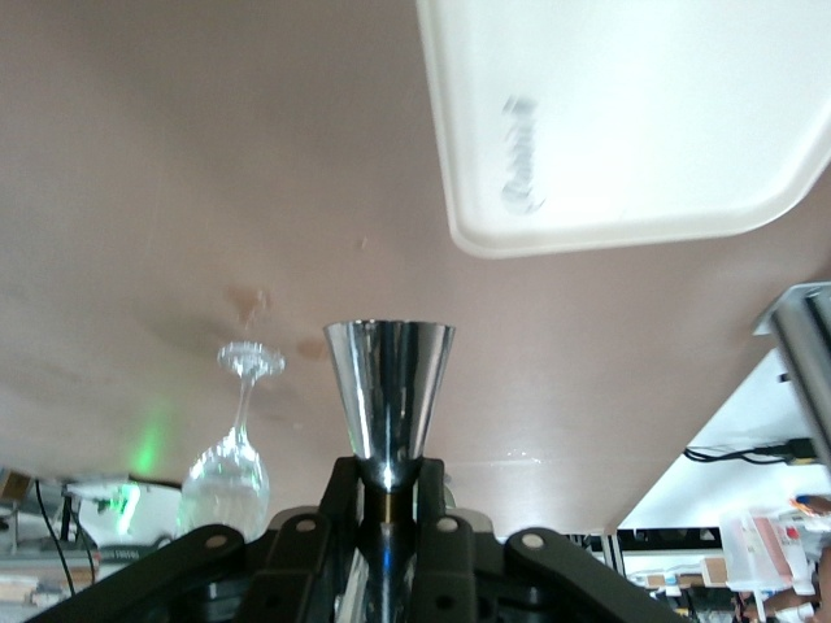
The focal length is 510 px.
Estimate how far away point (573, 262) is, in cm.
39.1
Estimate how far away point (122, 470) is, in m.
0.92
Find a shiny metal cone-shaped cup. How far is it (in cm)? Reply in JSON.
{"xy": [387, 362], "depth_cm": 13.6}
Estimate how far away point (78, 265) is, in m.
0.40
